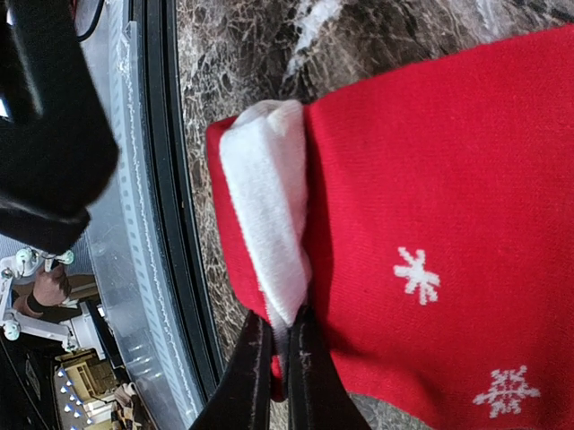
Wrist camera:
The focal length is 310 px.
1. Is point (407,236) further away from the camera than point (138,341)? Reply YES or NO.
NO
